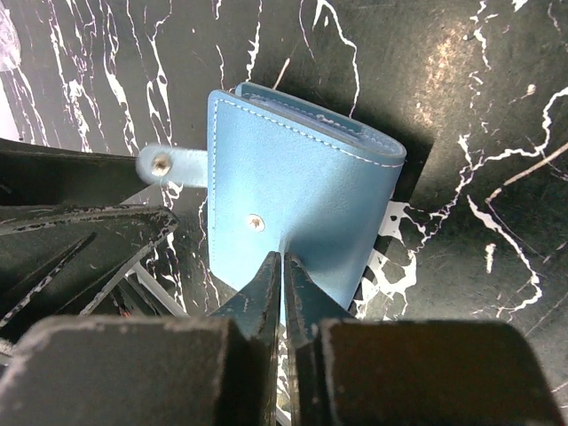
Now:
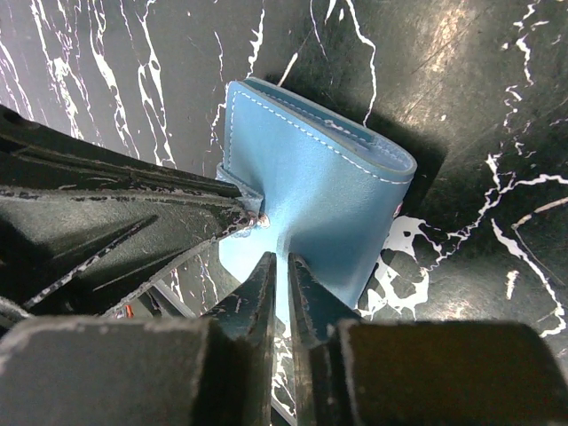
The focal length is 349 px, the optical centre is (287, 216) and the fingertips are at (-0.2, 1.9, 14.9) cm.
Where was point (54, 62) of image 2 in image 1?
[69, 85]
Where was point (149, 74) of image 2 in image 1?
[157, 89]
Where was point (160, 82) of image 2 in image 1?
[166, 95]
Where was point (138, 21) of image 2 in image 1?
[148, 41]
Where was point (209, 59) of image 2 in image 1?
[211, 69]
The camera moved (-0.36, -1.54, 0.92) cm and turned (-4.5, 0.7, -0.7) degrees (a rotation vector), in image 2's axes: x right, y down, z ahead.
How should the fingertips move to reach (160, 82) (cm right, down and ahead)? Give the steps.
In image 1: (166, 95)
Lens distortion: small
With the camera's turn undone = (166, 95) rotated by (4.5, -0.7, 0.7) degrees = (159, 61)
Disparity in y = 61 − 82 = -21 px
Pixels from centre = 61 − 216 = -155 px
Depth = (focal length × move down − pixels from centre × move ahead) ÷ disparity = (349 × (-1.54) − (-155) × 0.92) ÷ (-21) = (-537.46 − (-142.6)) ÷ (-21) = -394.86 ÷ (-21) = 18.8 cm
Right of the camera = (x − centre x) × depth ÷ focal length = (160 − 287) × 18.8 ÷ 349 = -6.8 cm
Down from the camera = (y − centre y) × depth ÷ focal length = (82 − 216) × 18.8 ÷ 349 = -7.2 cm
From the fingertips = (right, down, depth) − fingertips = (-6.8, -7.2, 18.8) − (-0.2, 1.9, 14.9) = (-6.6, -9.1, 3.9) cm
Would closing now pinch that exact spot? no
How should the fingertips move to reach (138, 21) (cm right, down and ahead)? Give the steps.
In image 1: (148, 41)
Lens distortion: small
With the camera's turn undone = (148, 41) rotated by (4.5, -0.7, 0.7) degrees = (139, 2)
Disparity in y = 2 − 21 = -19 px
Pixels from centre = 2 − 216 = -214 px
Depth = (focal length × move down − pixels from centre × move ahead) ÷ disparity = (349 × (-1.54) − (-214) × 0.92) ÷ (-19) = (-537.46 − (-196.88)) ÷ (-19) = -340.58 ÷ (-19) = 17.9 cm
Right of the camera ≈ -7.7 cm
Down from the camera ≈ -10.2 cm
From the fingertips = (right, down, depth) − fingertips = (-7.7, -10.2, 17.9) − (-0.2, 1.9, 14.9) = (-7.5, -12.1, 3.0) cm
Would closing now pinch that exact spot? no
